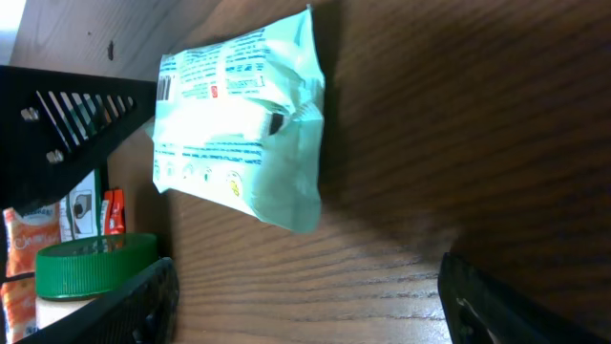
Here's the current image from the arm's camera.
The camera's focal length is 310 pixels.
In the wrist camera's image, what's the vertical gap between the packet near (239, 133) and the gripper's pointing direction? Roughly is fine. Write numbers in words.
Three centimetres up.
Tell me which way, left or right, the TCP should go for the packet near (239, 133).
Left.
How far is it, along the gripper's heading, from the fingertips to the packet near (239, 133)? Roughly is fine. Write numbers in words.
Five centimetres.
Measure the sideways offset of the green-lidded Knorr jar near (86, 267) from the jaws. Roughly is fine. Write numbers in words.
Twelve centimetres left.
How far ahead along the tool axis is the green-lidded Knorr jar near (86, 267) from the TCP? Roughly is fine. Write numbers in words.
Six centimetres.
